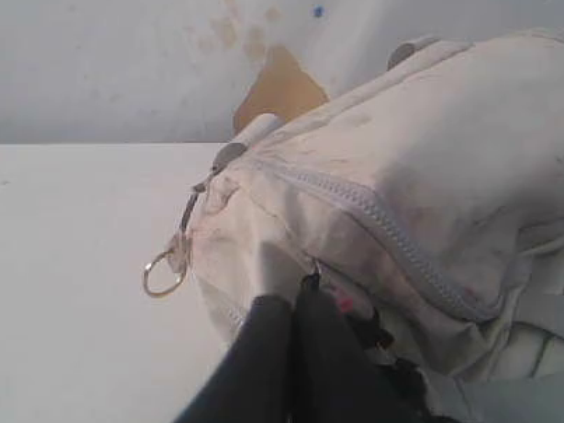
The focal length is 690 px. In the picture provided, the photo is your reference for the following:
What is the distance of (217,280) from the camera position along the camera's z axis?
0.376 metres

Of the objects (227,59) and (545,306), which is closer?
(545,306)

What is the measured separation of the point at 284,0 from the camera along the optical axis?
0.722 m

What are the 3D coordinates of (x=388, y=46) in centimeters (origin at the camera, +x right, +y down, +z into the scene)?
(11.7, -18.1, 74.6)

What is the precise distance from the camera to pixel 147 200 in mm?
634

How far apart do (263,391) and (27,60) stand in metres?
0.753

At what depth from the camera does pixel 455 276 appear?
348mm

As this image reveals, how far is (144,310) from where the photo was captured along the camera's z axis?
1.609 feet

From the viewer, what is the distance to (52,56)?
75.5 centimetres

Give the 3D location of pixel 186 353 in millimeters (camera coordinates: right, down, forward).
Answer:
(-61, 90, 449)

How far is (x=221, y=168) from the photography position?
383mm

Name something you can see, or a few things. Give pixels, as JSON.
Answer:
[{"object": "metal ring", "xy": [165, 275]}]

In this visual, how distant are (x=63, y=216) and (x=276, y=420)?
1.854ft

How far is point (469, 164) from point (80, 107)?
1.780 feet

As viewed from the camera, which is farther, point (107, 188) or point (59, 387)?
point (107, 188)

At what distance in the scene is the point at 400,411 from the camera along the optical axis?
8.3cm

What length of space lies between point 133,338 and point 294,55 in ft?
1.317

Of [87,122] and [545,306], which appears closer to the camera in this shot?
[545,306]
